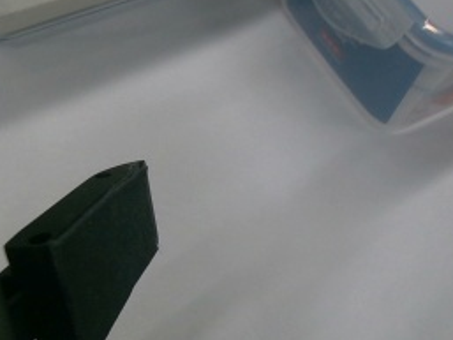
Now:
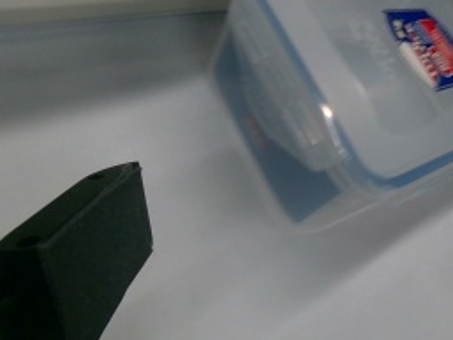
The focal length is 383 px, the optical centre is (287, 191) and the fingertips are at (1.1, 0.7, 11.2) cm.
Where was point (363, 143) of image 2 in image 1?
[433, 5]
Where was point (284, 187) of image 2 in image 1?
[366, 88]
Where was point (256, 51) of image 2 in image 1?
out of view
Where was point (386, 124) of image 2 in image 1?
out of view
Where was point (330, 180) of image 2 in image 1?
[407, 55]
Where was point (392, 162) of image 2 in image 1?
out of view
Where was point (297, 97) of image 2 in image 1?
out of view
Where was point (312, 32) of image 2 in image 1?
out of view
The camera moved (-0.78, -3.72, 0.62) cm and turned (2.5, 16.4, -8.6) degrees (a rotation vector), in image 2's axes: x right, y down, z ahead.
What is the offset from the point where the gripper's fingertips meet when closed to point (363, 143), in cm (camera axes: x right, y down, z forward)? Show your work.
In image 1: (433, 5)
Lens distortion: small
Without the rotation = (433, 5) rotated by (-2.5, -16.4, 8.6) degrees = (338, 51)
Shift in y = 51 − 143 = -92 px
Pixels from centre = 51 − 191 = -140 px
Depth = (focal length × move down − pixels from centre × move ahead) ÷ shift = (383 × (-3.72) − (-140) × 0.62) ÷ (-92) = (-1424.76 − (-86.8)) ÷ (-92) = -1337.96 ÷ (-92) = 14.5 cm
Right of the camera = (x − centre x) × depth ÷ focal length = (363 − 287) × 14.5 ÷ 383 = 2.9 cm
Down from the camera = (y − centre y) × depth ÷ focal length = (143 − 191) × 14.5 ÷ 383 = -1.8 cm
Offset = (right, down, depth) − fingertips = (2.9, -1.8, 14.5) − (1.1, 0.7, 11.2) = (1.8, -2.5, 3.3) cm
Between the fingers? no
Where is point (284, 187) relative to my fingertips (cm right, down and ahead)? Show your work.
In image 1: (366, 88)
Lens distortion: small
Without the rotation = (366, 88) rotated by (-2.5, -16.4, 8.6) degrees = (268, 112)
Shift in y = 112 − 187 = -75 px
Pixels from centre = 112 − 191 = -79 px
Depth = (focal length × move down − pixels from centre × move ahead) ÷ shift = (383 × (-3.72) − (-79) × 0.62) ÷ (-75) = (-1424.76 − (-48.98)) ÷ (-75) = -1375.78 ÷ (-75) = 18.3 cm
Right of the camera = (x − centre x) × depth ÷ focal length = (284 − 287) × 18.3 ÷ 383 = -0.1 cm
Down from the camera = (y − centre y) × depth ÷ focal length = (187 − 191) × 18.3 ÷ 383 = -0.2 cm
Offset = (right, down, depth) − fingertips = (-0.1, -0.2, 18.3) − (1.1, 0.7, 11.2) = (-1.2, -0.9, 7.1) cm
Between the fingers? no
